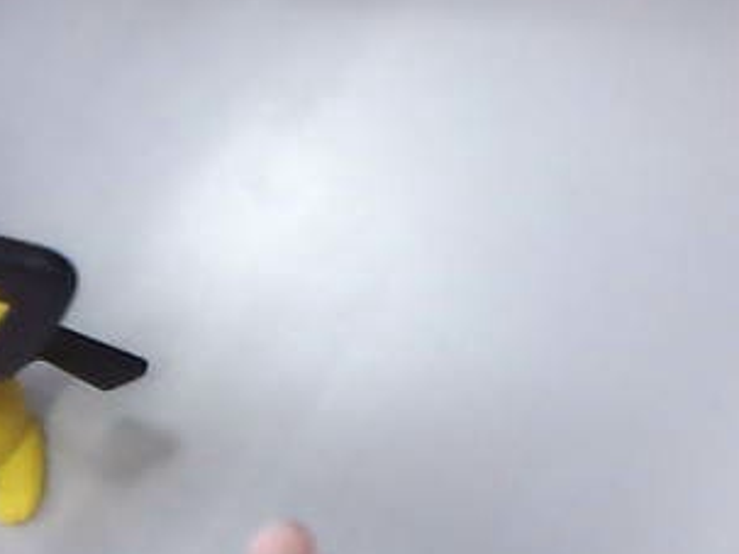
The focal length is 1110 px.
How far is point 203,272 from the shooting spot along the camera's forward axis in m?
0.180

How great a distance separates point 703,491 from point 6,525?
97mm

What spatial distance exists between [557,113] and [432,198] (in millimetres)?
26

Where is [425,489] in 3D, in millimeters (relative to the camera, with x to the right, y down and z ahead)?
(8, 29, 151)

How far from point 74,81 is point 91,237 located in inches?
1.59

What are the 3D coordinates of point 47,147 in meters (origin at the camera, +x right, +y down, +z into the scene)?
(-0.059, -0.024, 0.204)

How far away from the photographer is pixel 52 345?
15.7 centimetres

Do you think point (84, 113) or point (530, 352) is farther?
point (84, 113)

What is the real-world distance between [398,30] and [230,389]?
7.8cm

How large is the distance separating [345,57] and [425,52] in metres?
0.015

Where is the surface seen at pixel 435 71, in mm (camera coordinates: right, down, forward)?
(12, -36, 197)

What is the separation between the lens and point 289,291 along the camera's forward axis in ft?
0.573

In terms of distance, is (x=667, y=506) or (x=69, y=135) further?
(x=69, y=135)

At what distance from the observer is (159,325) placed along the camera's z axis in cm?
17.5

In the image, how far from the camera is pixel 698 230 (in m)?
0.168

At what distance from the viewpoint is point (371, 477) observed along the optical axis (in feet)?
0.503

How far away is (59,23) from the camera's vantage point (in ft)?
0.735

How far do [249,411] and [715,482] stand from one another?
0.065 metres

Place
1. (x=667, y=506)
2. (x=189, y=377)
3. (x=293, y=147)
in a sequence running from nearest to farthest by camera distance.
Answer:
(x=667, y=506), (x=189, y=377), (x=293, y=147)

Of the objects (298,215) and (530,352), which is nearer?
(530,352)

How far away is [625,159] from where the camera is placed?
17.8 centimetres

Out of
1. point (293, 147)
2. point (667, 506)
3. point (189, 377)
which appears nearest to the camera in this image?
point (667, 506)

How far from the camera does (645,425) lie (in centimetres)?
15.1
